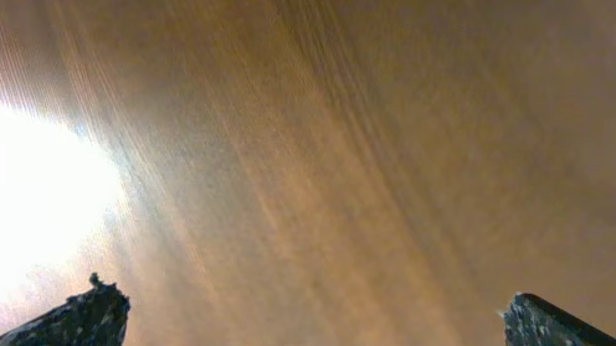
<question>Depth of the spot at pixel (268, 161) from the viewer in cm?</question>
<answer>38.1</answer>
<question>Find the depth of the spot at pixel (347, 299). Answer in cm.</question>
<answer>34.8</answer>
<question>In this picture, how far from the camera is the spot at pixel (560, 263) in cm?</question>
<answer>34.1</answer>
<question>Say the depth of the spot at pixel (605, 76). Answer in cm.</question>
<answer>37.5</answer>
